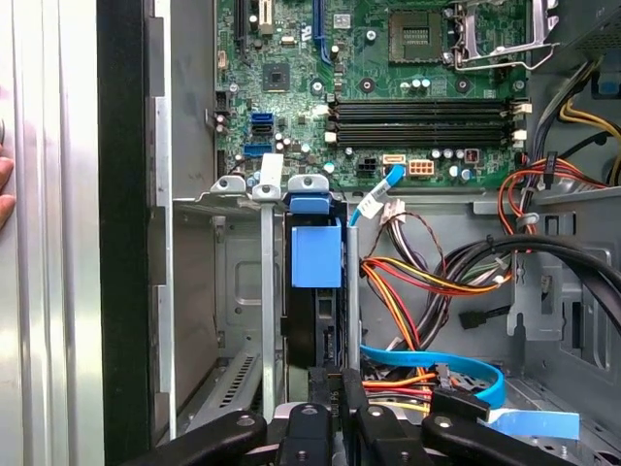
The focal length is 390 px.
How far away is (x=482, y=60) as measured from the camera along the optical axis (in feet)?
0.967

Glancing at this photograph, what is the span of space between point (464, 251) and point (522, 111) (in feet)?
0.374

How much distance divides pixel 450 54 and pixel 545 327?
8.44 inches

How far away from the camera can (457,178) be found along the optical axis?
0.987ft

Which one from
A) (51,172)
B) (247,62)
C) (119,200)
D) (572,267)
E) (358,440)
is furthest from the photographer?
(51,172)

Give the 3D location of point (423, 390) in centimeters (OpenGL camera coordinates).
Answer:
(4.7, -6.4, -15.9)

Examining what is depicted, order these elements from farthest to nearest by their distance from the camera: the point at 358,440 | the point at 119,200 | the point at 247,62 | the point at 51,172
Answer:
the point at 51,172 → the point at 247,62 → the point at 119,200 → the point at 358,440

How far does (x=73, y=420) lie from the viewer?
33.1 cm

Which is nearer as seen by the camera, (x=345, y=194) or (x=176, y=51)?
(x=176, y=51)

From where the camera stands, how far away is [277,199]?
163 millimetres

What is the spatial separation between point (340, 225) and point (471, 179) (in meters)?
0.180

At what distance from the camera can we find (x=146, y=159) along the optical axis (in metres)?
0.150

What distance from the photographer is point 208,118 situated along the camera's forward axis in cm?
28.8

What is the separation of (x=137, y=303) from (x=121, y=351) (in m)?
0.020

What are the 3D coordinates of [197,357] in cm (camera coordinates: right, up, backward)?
(-7.5, -7.9, -25.2)

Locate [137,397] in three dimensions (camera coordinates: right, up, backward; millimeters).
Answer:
(-69, -63, -151)

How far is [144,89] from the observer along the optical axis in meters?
0.150

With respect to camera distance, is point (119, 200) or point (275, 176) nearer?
point (119, 200)

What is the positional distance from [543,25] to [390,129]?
5.06 inches

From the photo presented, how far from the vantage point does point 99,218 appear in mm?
150

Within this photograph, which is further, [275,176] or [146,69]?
[275,176]

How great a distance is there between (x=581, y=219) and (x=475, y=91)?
0.127m

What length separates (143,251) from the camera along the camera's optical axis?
0.150 m
